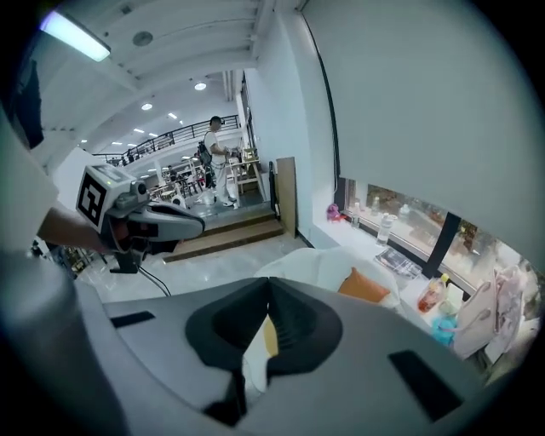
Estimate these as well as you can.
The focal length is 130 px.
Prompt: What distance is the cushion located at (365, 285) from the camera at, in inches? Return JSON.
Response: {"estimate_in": 16.4}

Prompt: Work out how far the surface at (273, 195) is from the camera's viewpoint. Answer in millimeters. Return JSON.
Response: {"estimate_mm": 2219}

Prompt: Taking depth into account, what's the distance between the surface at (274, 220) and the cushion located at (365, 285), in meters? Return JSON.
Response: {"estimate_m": 1.683}

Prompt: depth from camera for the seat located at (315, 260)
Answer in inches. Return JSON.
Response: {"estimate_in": 28.5}

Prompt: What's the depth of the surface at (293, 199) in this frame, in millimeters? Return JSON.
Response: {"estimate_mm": 1528}

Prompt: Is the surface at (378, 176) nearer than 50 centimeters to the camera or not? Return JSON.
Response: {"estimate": false}

